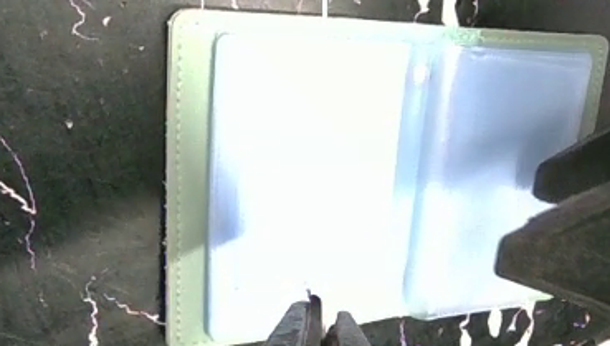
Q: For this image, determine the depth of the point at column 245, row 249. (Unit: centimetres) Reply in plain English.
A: In camera coordinates, the point at column 245, row 249 has a depth of 22.4 cm.
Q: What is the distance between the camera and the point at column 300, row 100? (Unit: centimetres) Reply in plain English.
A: The range from the camera to the point at column 300, row 100 is 21.8 cm.
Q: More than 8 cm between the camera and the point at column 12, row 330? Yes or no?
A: Yes.
